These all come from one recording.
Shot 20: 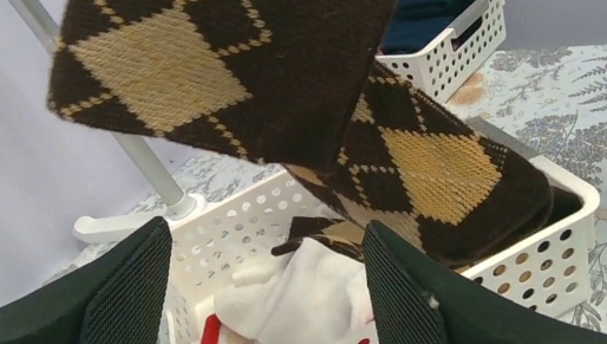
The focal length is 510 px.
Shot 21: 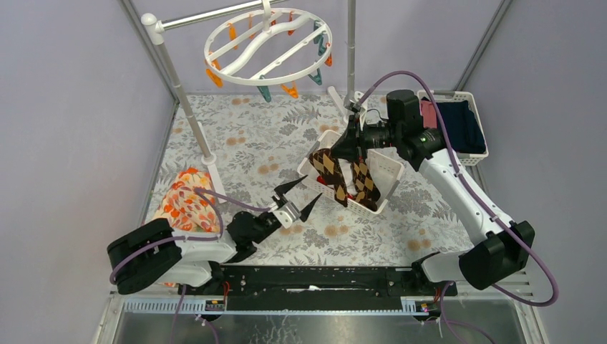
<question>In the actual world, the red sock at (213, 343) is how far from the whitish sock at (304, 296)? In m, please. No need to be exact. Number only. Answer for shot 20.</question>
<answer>0.10</answer>
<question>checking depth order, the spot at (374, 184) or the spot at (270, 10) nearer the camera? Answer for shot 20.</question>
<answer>spot at (270, 10)</answer>
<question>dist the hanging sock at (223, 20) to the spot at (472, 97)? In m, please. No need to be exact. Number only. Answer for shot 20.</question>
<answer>0.51</answer>
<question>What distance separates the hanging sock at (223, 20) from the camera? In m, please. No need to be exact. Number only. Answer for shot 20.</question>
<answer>0.14</answer>
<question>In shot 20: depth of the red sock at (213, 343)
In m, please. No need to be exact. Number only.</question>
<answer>0.41</answer>
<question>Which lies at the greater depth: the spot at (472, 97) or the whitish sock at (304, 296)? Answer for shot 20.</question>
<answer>spot at (472, 97)</answer>
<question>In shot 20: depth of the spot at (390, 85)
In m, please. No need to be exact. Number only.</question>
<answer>0.18</answer>
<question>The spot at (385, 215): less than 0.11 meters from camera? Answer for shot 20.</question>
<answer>No</answer>
